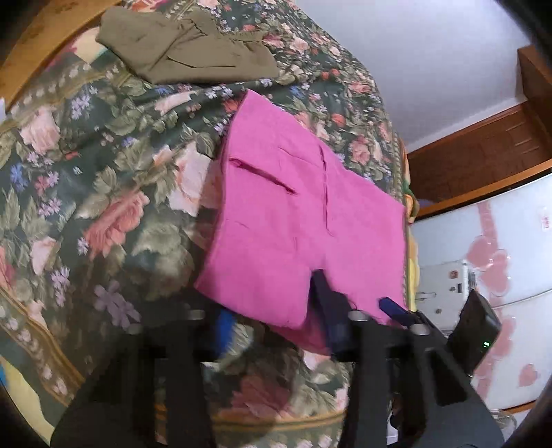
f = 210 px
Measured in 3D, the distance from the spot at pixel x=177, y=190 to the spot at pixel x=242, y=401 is 13.2 cm.
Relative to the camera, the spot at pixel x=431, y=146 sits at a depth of 176.3 cm.
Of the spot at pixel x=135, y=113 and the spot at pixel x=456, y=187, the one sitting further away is the spot at pixel x=456, y=187.
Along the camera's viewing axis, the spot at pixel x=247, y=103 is 16.4 cm out.
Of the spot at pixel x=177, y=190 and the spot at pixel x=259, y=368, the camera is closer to the spot at pixel x=259, y=368.
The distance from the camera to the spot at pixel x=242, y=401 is 8.4 cm.
